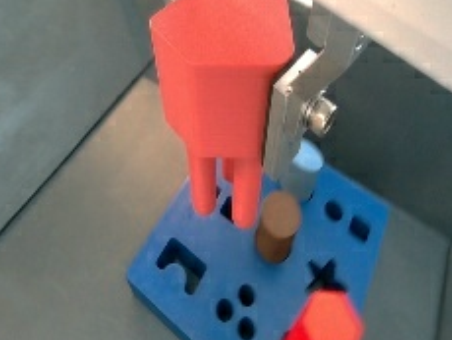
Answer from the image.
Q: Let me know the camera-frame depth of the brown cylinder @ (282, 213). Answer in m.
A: 0.314 meters
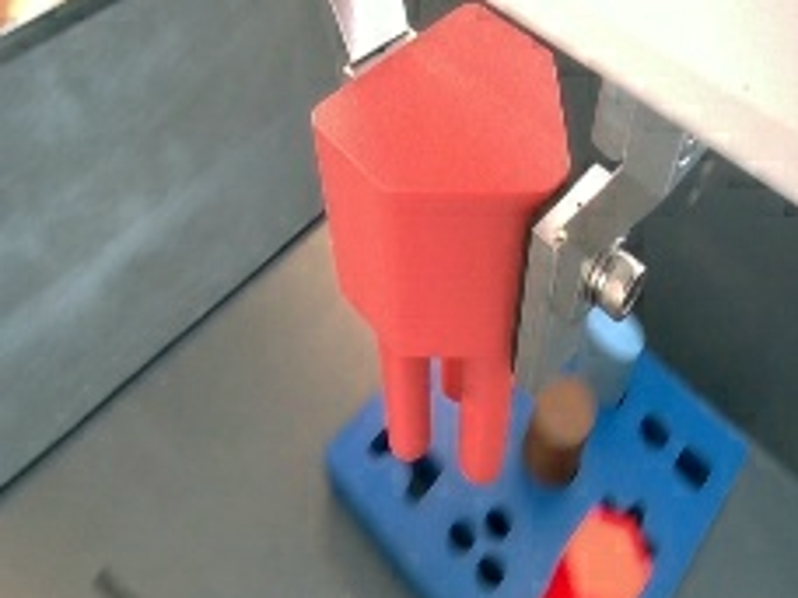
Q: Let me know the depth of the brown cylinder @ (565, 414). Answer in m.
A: 0.359 meters
